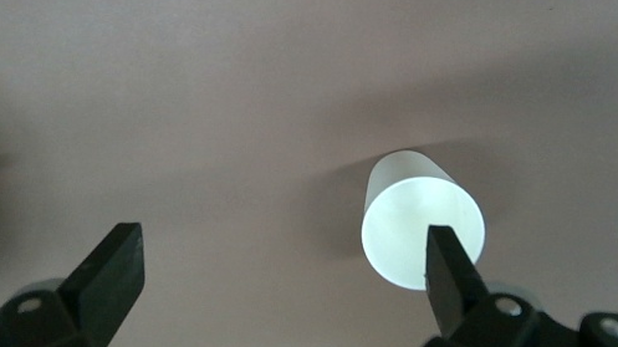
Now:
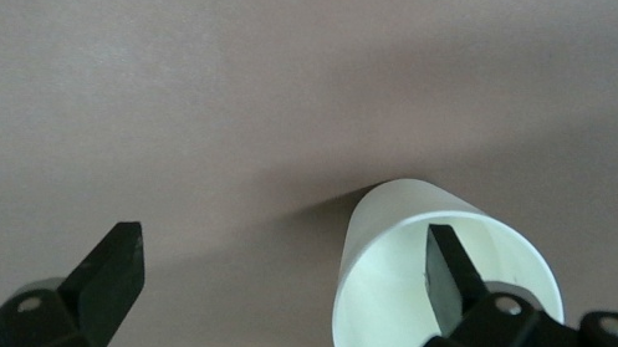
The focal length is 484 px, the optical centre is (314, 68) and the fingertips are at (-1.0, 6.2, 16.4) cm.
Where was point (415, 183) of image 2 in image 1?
[412, 154]
